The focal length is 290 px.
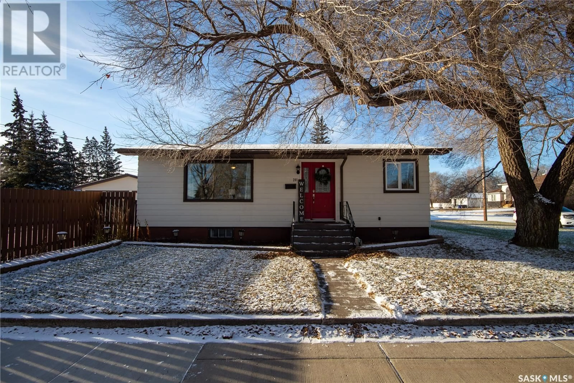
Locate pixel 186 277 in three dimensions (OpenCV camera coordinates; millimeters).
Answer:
(-1773, 1519, 5148)

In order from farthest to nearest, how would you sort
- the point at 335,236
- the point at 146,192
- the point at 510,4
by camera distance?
1. the point at 146,192
2. the point at 335,236
3. the point at 510,4

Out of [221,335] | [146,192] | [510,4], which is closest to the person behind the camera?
[221,335]

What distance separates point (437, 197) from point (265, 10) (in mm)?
11898

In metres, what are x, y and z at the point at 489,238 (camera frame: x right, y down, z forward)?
(6.74, 1.58, 9.70)

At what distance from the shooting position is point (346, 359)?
8.89 feet

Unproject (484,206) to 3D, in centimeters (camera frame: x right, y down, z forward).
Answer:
(1629, 121, 2402)

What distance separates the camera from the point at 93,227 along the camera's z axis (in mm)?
8867

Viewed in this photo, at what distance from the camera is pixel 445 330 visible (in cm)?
330

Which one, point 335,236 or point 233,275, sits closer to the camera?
point 233,275

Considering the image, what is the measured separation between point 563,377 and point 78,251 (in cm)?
839

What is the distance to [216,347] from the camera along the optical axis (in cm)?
292

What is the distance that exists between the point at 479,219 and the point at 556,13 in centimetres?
2259

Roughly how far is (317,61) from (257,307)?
247 inches

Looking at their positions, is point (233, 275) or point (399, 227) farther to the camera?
point (399, 227)

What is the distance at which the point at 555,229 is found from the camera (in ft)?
25.5

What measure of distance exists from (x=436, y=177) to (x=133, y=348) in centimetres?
4221

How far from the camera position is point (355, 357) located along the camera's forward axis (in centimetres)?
275

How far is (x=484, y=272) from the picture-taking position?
5480 millimetres

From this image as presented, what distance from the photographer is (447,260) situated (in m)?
6.73

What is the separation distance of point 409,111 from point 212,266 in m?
5.34

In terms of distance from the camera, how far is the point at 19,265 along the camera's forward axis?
17.8 feet
